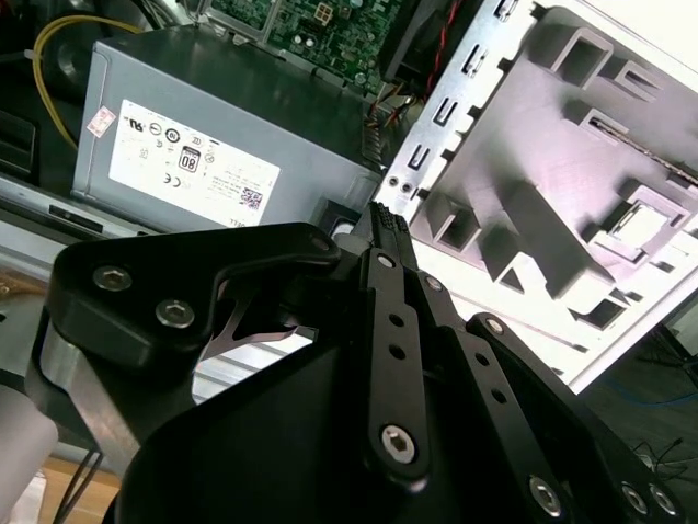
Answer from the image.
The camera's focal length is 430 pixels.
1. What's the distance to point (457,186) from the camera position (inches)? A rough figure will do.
15in
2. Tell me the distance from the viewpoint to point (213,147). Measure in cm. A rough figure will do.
21cm
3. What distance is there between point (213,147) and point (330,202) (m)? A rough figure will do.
0.06m
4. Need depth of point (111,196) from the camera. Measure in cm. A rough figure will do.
22cm
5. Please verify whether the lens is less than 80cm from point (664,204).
yes
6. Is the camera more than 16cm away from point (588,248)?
yes
